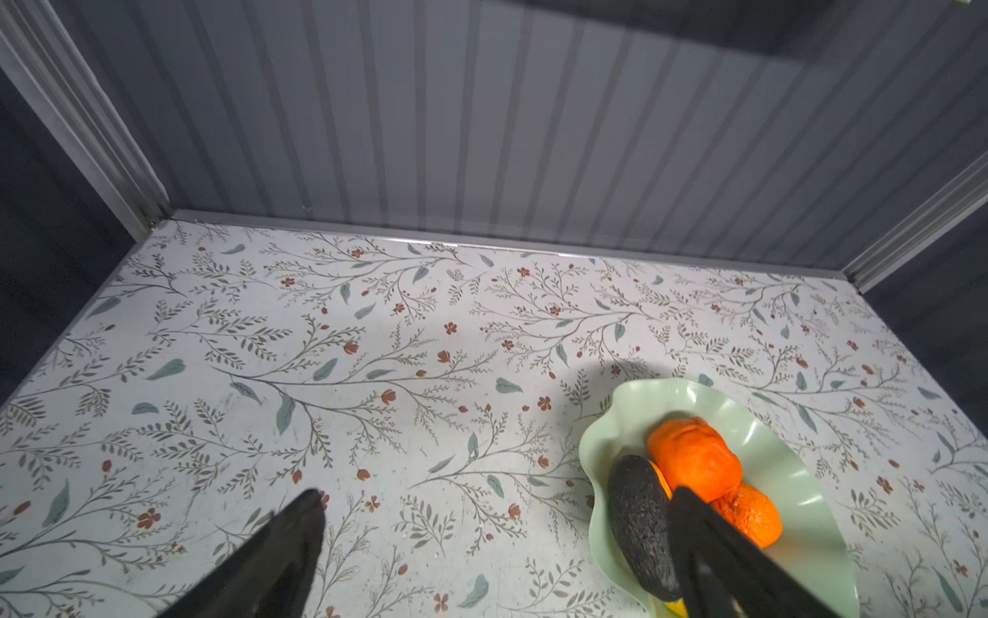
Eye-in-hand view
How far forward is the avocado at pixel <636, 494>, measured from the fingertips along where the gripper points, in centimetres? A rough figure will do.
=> Roughly 12 cm.
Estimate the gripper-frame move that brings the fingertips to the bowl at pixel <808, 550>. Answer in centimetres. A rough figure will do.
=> Right 28 cm, then down 22 cm, then forward 12 cm.
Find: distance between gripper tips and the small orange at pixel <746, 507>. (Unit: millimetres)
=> Roughly 332 mm.
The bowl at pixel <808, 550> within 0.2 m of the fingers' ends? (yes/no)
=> No.
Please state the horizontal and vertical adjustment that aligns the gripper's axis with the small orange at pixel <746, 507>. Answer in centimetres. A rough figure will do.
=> Right 23 cm, then down 20 cm.
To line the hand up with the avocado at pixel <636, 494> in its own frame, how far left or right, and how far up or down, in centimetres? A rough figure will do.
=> Right 11 cm, then down 16 cm.
